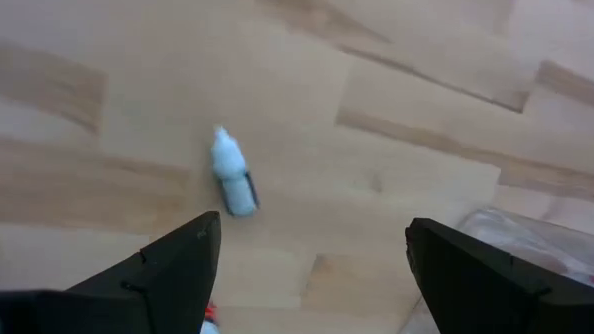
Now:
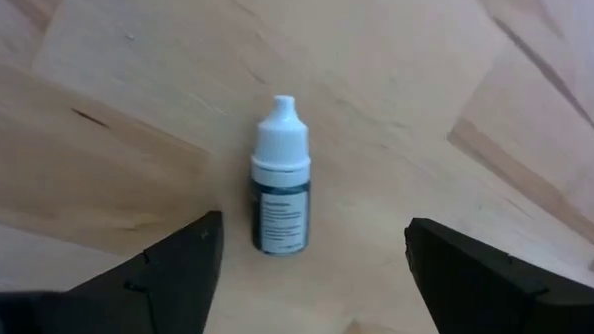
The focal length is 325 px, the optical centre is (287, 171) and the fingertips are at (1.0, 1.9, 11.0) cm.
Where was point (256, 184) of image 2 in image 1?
[215, 178]
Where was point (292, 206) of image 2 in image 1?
[241, 186]
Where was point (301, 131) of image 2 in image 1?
[233, 145]
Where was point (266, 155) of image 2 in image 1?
[219, 162]
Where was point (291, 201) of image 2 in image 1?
[240, 184]
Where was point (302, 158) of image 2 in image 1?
[238, 159]
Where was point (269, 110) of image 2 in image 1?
[214, 140]
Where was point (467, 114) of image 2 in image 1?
[344, 105]
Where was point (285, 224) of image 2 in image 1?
[240, 197]
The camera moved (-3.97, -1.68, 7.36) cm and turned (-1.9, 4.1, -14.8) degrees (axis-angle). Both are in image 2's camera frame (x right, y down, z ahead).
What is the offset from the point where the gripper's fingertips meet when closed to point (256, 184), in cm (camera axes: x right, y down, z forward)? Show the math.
Same point in image 1: (215, 178)
Lens distortion: small
Without the rotation = (215, 178) rotated by (1.9, -4.1, 14.8) degrees = (192, 145)
Shift in x = 192 - 256 = -64 px
Pixels from centre = 192 - 287 = -95 px
Depth = (focal length * move right - pixels from centre * move ahead) / shift = (325 * (-3.97) - (-95) * 7.36) / (-64) = (-1290.25 - (-699.2)) / (-64) = -591.05 / (-64) = 9.2 cm
Right of the camera = (x - centre x) * depth / focal length = (256 - 287) * 9.2 / 325 = -0.9 cm
Down from the camera = (y - centre y) * depth / focal length = (184 - 171) * 9.2 / 325 = 0.4 cm
Offset = (right, down, depth) - fingertips = (-0.9, 0.4, 9.2) - (1.0, 1.9, 11.0) = (-1.9, -1.5, -1.8) cm
If I closed now, would that point be between the fingertips? no
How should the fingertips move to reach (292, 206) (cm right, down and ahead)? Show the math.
Same point in image 1: (241, 186)
Lens distortion: small
Without the rotation = (241, 186) rotated by (1.9, -4.1, 14.8) degrees = (216, 160)
Shift in x = 216 - 292 = -76 px
Pixels from centre = 216 - 287 = -71 px
Depth = (focal length * move right - pixels from centre * move ahead) / shift = (325 * (-3.97) - (-71) * 7.36) / (-76) = (-1290.25 - (-522.56)) / (-76) = -767.69 / (-76) = 10.1 cm
Right of the camera = (x - centre x) * depth / focal length = (292 - 287) * 10.1 / 325 = 0.2 cm
Down from the camera = (y - centre y) * depth / focal length = (206 - 171) * 10.1 / 325 = 1.1 cm
Offset = (right, down, depth) - fingertips = (0.2, 1.1, 10.1) - (1.0, 1.9, 11.0) = (-0.8, -0.8, -0.9) cm
If I closed now, would that point be between the fingertips? maybe
